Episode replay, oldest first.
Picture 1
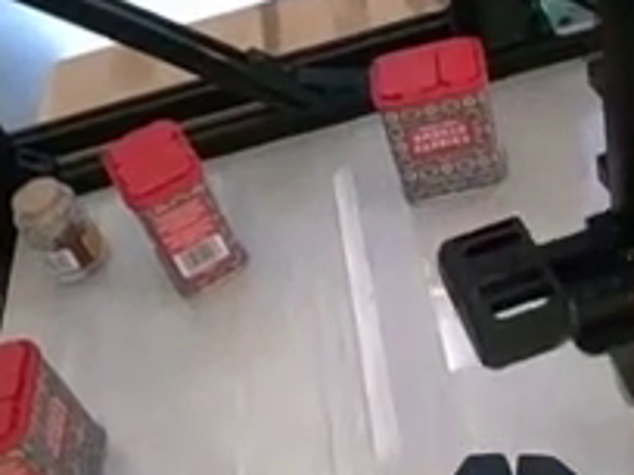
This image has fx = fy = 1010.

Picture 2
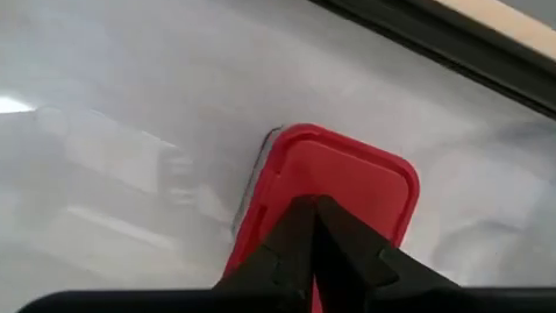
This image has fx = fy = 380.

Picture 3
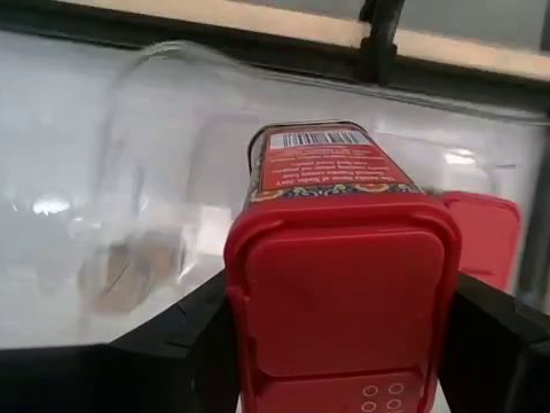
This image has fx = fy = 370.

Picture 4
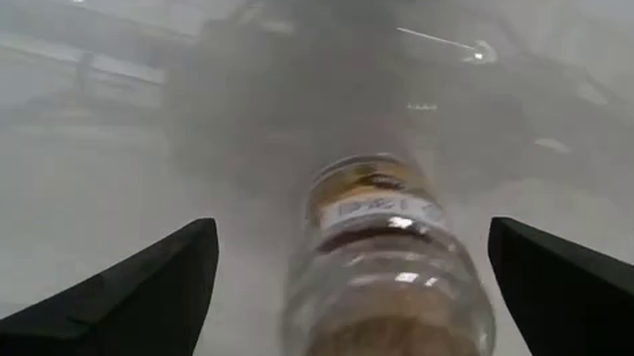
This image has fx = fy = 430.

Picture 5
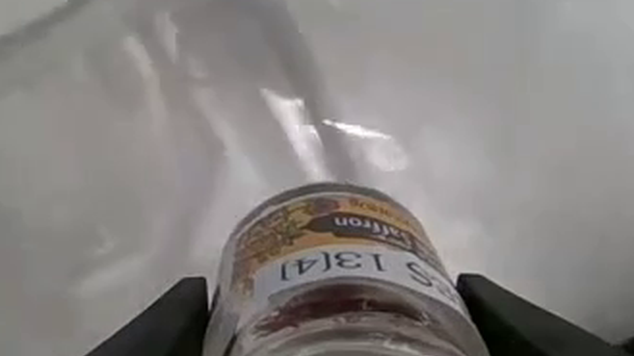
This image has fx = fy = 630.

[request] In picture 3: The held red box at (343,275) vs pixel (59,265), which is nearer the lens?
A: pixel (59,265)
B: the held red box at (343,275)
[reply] B: the held red box at (343,275)
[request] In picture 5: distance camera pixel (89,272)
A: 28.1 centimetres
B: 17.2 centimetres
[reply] A: 28.1 centimetres
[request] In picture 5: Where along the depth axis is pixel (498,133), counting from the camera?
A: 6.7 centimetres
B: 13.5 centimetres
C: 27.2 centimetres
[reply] C: 27.2 centimetres
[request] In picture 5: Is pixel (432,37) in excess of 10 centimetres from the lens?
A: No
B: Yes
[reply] B: Yes
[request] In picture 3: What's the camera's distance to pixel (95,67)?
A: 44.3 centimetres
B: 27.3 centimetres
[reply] B: 27.3 centimetres
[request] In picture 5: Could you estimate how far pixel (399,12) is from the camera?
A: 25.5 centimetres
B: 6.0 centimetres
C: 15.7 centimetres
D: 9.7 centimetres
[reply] A: 25.5 centimetres
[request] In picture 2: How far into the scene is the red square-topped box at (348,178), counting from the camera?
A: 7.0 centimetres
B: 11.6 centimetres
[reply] B: 11.6 centimetres
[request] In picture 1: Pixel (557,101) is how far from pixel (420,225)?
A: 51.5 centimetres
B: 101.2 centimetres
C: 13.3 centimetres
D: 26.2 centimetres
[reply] C: 13.3 centimetres
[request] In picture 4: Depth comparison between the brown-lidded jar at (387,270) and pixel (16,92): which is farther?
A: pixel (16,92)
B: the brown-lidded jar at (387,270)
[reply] A: pixel (16,92)
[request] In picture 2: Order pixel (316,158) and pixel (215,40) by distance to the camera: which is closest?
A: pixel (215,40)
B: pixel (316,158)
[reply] B: pixel (316,158)
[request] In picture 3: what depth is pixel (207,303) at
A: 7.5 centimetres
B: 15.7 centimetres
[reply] A: 7.5 centimetres
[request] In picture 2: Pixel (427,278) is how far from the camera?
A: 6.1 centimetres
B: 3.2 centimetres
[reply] A: 6.1 centimetres
